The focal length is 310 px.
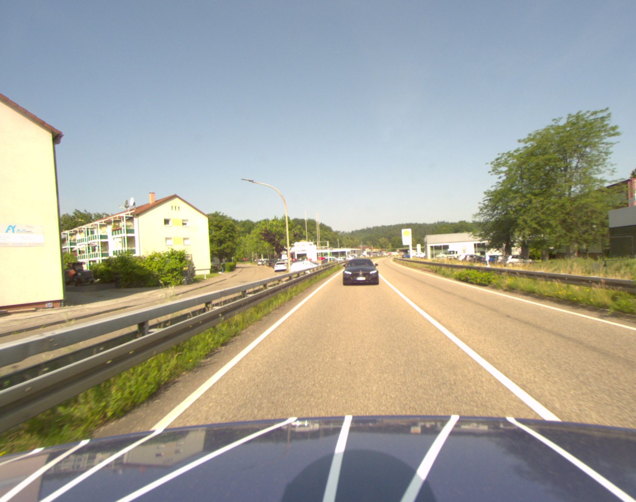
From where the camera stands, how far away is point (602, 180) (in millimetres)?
29426

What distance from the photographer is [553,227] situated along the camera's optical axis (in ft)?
106

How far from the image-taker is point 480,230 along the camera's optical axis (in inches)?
2068

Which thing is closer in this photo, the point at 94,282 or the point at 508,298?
the point at 508,298

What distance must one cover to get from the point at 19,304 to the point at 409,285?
18.4 m

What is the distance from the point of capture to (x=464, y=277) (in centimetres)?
1657

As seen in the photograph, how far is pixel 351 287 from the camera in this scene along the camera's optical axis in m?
16.2

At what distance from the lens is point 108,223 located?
5024cm

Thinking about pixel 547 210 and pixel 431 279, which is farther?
pixel 547 210

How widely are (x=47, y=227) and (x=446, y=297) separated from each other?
1865cm

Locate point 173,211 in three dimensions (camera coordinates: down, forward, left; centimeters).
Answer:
(-544, 4594, 1949)

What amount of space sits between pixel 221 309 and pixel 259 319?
3.90ft

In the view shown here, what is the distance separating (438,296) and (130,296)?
63.3 feet

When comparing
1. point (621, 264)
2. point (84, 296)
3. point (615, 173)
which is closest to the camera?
point (621, 264)

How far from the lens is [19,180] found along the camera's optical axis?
1595 centimetres

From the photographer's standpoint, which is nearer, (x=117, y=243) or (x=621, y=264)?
(x=621, y=264)

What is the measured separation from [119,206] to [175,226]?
44.3ft

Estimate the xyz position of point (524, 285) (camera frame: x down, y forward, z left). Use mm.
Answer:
(1320, 11102, -7839)

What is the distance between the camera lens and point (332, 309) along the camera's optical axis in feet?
32.7

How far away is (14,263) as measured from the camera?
51.4 ft

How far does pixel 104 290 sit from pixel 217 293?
11.4m

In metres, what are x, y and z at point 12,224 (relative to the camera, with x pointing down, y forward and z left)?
(-1.17, 15.69, 13.51)

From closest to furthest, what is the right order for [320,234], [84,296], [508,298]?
[508,298] → [84,296] → [320,234]
